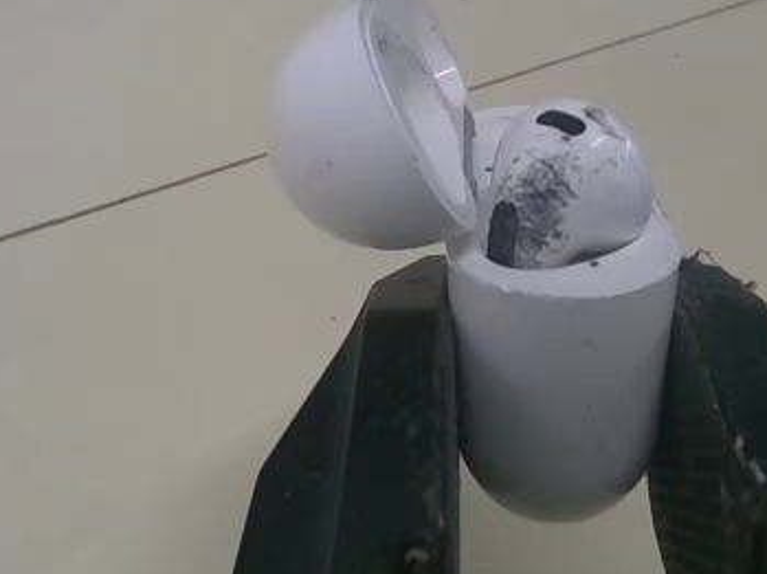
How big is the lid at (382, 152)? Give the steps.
Actual size ≈ 2.0 cm
Endpoints: (321, 23), (425, 243)
Apparent size = √((425 - 321)² + (243 - 23)²) = 243 px
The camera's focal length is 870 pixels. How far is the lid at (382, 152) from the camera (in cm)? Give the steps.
Distance = focal length · actual size / apparent size = 870 · 2.0 / 243 = 7.2 cm
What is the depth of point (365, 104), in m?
0.07
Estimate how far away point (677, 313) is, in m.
0.07
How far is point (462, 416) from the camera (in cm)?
7.8
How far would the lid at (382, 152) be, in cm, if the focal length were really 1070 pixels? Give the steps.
Distance = focal length · actual size / apparent size = 1070 · 2.0 / 243 = 8.8 cm
